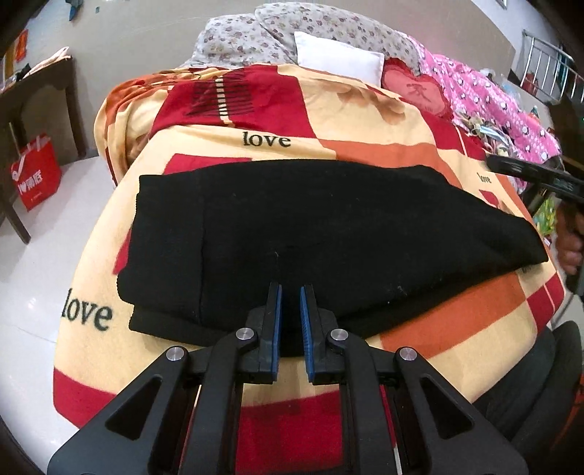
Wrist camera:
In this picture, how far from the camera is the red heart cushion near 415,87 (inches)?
29.5 inches

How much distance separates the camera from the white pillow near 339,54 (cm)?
66.7 centimeters

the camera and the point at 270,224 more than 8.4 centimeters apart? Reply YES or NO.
YES

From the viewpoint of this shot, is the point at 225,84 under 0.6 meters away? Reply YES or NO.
YES

